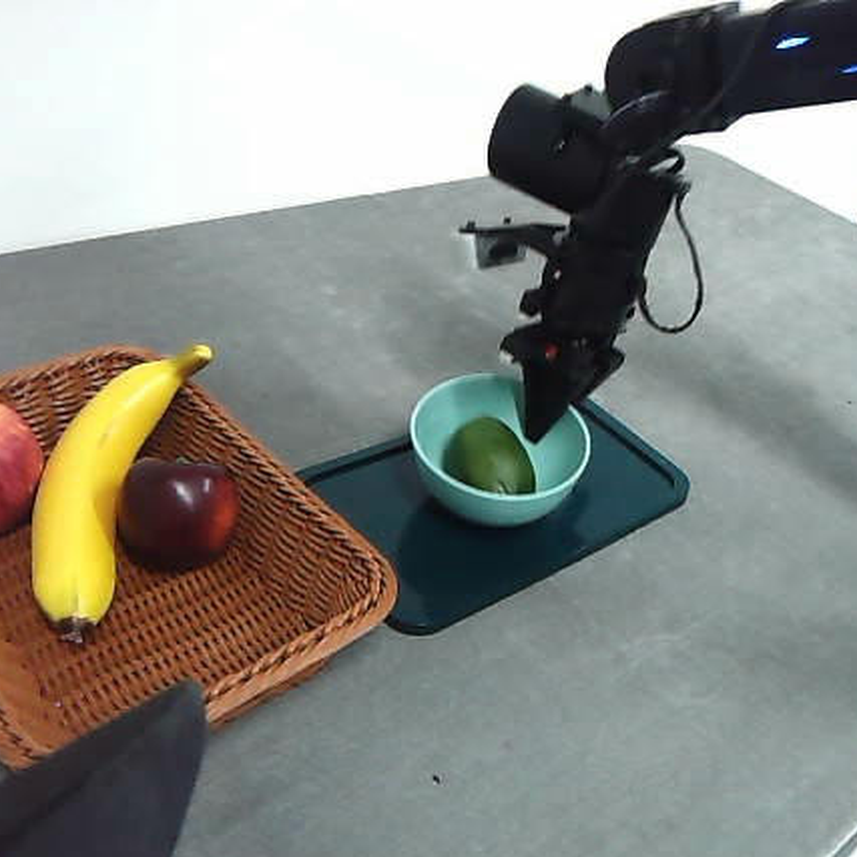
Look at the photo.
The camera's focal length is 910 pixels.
(1) To approach the dark red fruit at pixel (179, 510) from its side facing toward the gripper, should you come in from the right or left, in the camera's view? Answer in JSON.
Solution: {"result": "right"}
(2) If this photo were printed mirror-reversed across a two-page spread, which page would the basket at pixel (271, 601) be on, right or left? Answer in JSON.
Solution: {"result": "right"}
(3) Would the dark red fruit at pixel (179, 510) have to move rightward in the picture to reach its centre? Answer in JSON.
Solution: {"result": "yes"}
